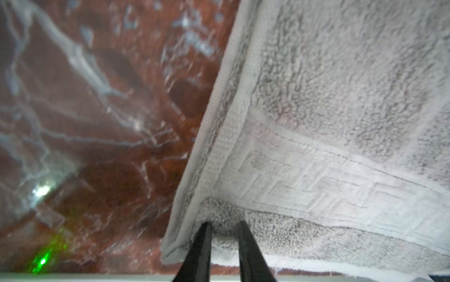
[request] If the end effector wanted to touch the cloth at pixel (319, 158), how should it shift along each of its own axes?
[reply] 5.3 centimetres to the right; 4.1 centimetres up; 1.1 centimetres forward.
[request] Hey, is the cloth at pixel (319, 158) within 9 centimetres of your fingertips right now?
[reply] Yes.
